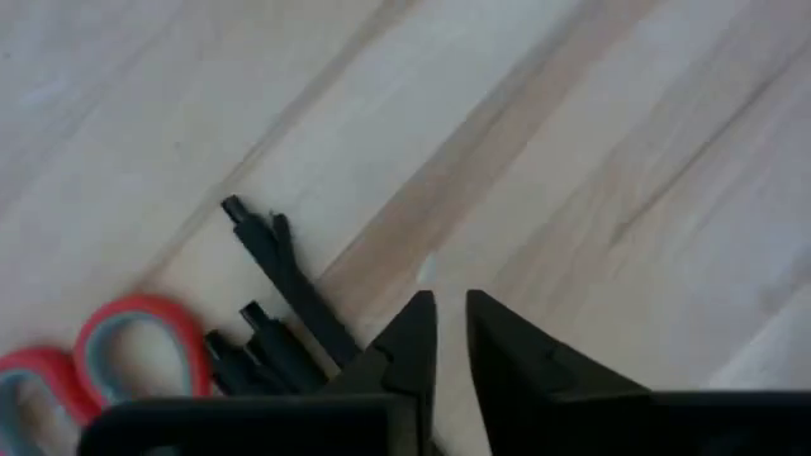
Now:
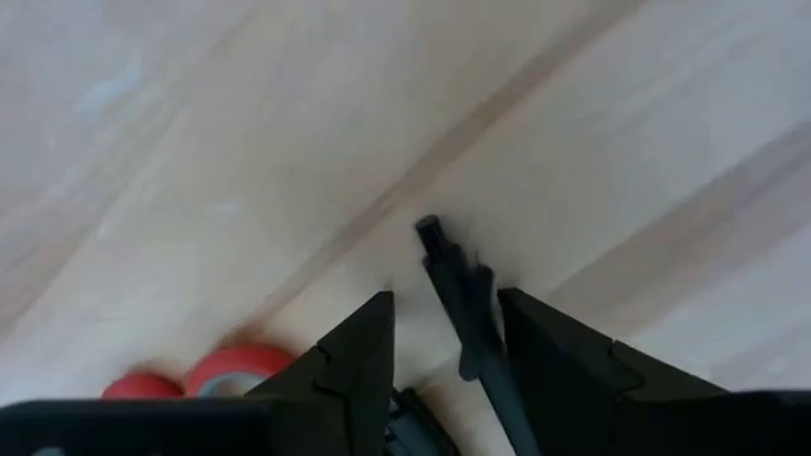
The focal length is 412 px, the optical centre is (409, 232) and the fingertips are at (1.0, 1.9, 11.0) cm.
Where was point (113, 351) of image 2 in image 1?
[11, 325]
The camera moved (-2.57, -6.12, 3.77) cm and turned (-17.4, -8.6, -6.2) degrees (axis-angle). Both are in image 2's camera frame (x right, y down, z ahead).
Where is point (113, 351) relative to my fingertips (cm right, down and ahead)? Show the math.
Same point in image 1: (11, 325)
Lens distortion: small
Without the rotation = (11, 325) rotated by (17.4, 8.6, 6.2) degrees = (118, 160)
Parallax in y = 160 - 351 = -191 px
Pixels from centre = 160 - 232 = -72 px
Depth = (focal length * move down - pixels from centre * move ahead) / parallax = (412 * (-6.12) - (-72) * 3.77) / (-191) = (-2521.44 - (-271.44)) / (-191) = -2250 / (-191) = 11.8 cm
Right of the camera ≈ -8.6 cm
Down from the camera ≈ 3.5 cm
Offset = (right, down, depth) - fingertips = (-8.6, 3.5, 11.8) - (1.0, 1.9, 11.0) = (-9.6, 1.6, 0.8) cm
Is that point where the fingertips would close? no
